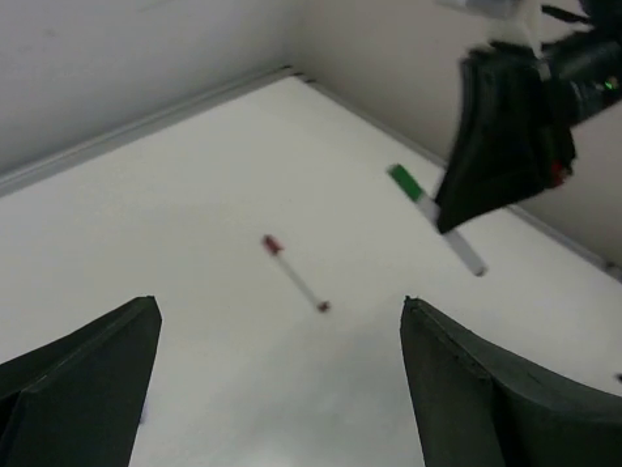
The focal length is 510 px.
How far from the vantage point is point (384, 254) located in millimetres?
675

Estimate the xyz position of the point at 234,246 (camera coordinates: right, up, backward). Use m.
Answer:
(-0.093, -0.016, -0.619)

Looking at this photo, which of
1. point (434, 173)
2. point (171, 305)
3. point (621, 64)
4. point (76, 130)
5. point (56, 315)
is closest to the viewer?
point (621, 64)

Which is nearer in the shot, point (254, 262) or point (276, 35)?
point (254, 262)

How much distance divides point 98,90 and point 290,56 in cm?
45.0

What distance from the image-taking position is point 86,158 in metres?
0.67

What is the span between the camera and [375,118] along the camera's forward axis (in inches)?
39.32

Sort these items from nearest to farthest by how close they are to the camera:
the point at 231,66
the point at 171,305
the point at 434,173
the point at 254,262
the point at 171,305 → the point at 254,262 → the point at 434,173 → the point at 231,66

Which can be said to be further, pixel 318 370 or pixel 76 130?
pixel 76 130

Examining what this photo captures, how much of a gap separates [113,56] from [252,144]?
22.5 centimetres

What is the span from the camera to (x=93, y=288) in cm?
53.0

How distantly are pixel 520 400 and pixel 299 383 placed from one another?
459mm

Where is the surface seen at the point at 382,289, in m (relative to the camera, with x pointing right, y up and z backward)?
(0.087, -0.069, -0.630)

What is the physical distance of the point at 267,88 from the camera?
89.7 centimetres

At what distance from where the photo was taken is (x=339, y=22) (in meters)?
0.94

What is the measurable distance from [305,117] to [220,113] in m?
0.14

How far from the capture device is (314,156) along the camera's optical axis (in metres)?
0.79

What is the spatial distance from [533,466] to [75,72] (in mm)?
720

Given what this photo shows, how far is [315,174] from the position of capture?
2.483ft

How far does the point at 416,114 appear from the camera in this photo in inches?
37.17

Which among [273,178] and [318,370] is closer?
[318,370]

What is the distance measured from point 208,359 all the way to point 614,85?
0.41 meters

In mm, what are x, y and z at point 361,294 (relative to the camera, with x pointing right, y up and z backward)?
(60, -74, -616)
